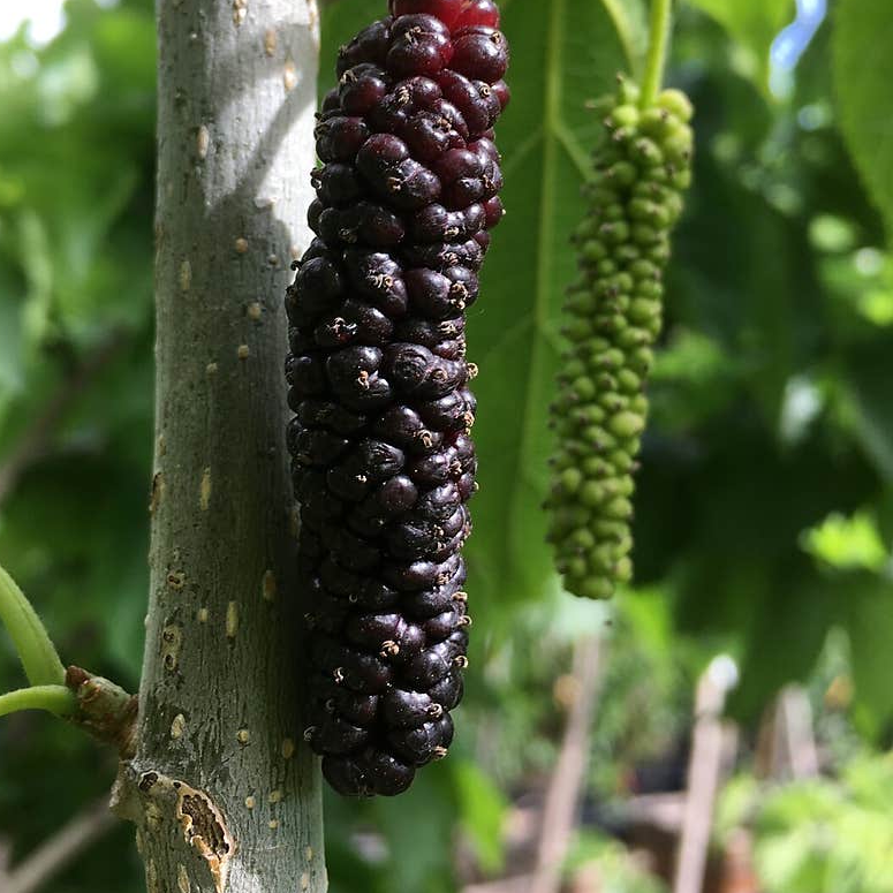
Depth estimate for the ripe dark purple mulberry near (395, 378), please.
17.7 centimetres

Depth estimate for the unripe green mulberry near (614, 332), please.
22.0 centimetres

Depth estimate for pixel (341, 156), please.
18.1 centimetres

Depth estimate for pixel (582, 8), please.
26.8 centimetres

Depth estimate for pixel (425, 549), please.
17.8 centimetres

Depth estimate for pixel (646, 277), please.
22.0 centimetres

